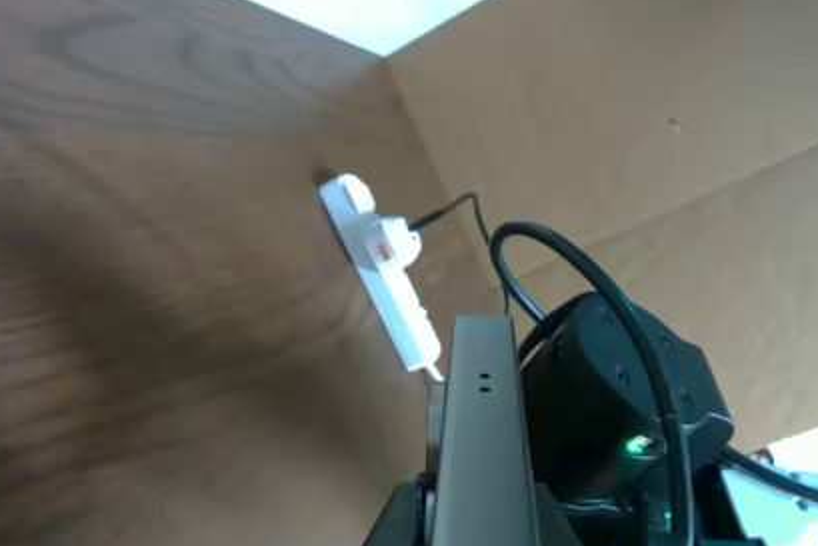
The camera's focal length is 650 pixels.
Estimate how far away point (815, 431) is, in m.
0.978
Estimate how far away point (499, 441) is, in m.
0.090
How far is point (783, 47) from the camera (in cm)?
90.7
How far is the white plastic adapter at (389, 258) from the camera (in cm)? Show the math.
Actual span: about 20.4 cm
Edge pixels: (347, 174), (438, 354)
Span in the image = sqrt((438 - 347)^2 + (354 - 174)^2) = 202 px
Depth = focal length * actual span / span in the image = 650 * 20.4 / 202 = 65.6 cm
